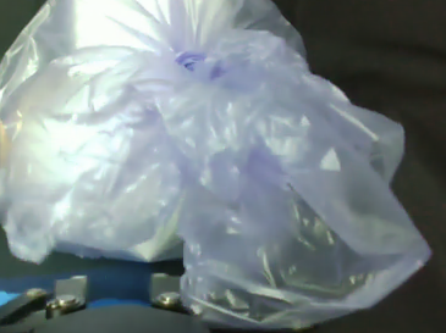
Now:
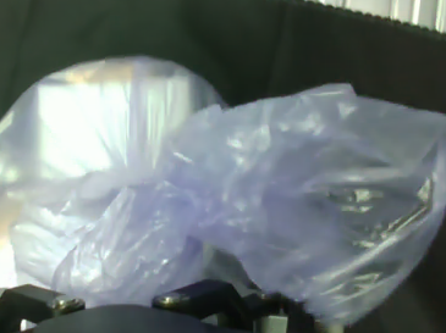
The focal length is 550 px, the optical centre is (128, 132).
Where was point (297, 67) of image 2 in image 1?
out of view
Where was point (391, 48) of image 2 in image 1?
out of view
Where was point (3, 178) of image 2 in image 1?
[42, 60]
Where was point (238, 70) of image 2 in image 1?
out of view
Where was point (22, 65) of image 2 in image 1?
out of view
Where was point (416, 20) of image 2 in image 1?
out of view
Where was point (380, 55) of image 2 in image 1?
out of view
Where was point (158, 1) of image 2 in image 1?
out of view
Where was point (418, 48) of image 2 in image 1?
out of view
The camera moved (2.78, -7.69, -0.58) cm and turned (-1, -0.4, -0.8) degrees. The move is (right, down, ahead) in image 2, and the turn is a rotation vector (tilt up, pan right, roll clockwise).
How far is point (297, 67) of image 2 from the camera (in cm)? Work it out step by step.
In image 1: out of view, so can't triangulate
Estimated depth ≈ 44.6 cm
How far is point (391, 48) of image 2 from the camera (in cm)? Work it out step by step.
In image 1: out of view, so can't triangulate
Estimated depth ≈ 45.0 cm
